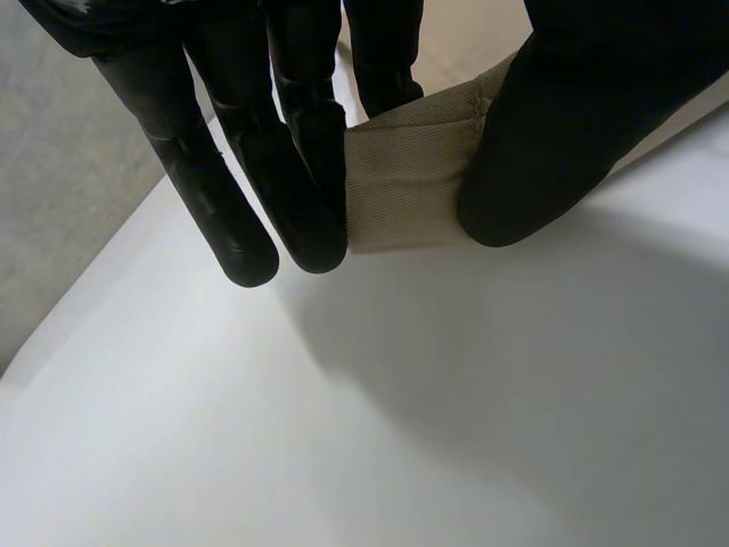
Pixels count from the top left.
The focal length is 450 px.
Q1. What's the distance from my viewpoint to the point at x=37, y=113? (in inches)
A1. 17.6 in

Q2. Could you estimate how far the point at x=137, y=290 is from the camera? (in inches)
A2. 12.6 in

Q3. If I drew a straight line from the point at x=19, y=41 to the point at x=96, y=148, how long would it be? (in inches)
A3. 4.3 in

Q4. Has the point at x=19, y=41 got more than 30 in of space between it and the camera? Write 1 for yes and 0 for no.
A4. 0

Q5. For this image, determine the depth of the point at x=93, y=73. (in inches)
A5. 18.1 in

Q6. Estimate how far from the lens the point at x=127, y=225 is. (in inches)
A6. 19.5 in

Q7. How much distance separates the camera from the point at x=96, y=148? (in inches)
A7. 19.0 in

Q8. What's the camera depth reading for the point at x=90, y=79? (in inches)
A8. 18.1 in

